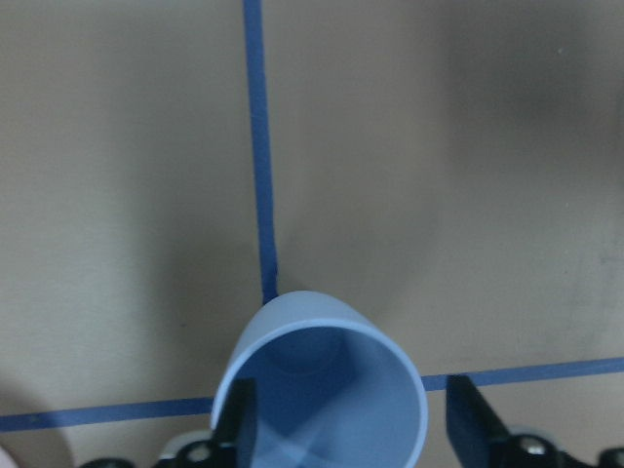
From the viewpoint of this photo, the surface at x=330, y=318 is 18.9 centimetres away.
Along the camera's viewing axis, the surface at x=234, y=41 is 24.6 centimetres out.
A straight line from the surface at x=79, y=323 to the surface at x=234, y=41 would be 17.9 centimetres long.
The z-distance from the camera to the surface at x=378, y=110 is 25.8 centimetres.
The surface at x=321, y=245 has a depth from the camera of 26.3 centimetres.
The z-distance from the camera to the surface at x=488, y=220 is 27.1 centimetres.
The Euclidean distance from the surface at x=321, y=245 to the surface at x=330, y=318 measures 8.0 centimetres.
